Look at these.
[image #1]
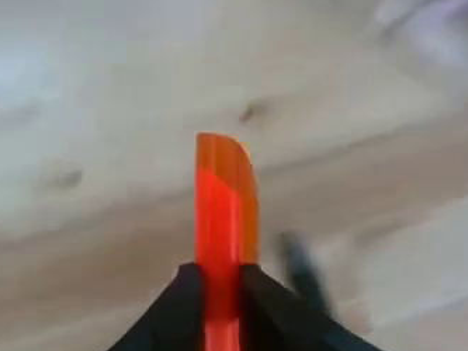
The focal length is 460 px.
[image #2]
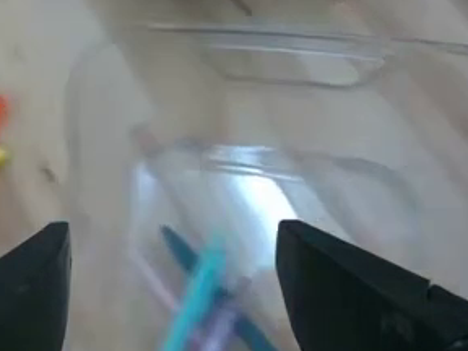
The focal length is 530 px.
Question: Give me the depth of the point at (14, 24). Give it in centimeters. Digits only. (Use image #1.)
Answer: 15.3

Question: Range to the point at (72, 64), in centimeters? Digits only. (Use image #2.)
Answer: 31.6

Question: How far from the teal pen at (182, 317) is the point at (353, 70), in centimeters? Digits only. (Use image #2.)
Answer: 16.9

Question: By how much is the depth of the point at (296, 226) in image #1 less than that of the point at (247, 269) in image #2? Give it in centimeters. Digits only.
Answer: 10.0

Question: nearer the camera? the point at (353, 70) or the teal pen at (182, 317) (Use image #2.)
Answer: teal pen at (182, 317)

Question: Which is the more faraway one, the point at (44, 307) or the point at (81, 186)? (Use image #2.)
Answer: point at (81, 186)

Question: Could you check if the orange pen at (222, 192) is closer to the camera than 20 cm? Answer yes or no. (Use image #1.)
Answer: Yes

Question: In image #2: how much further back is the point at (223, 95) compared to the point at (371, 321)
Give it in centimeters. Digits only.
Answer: 23.4

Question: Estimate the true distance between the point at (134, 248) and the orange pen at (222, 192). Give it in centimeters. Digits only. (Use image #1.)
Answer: 6.1

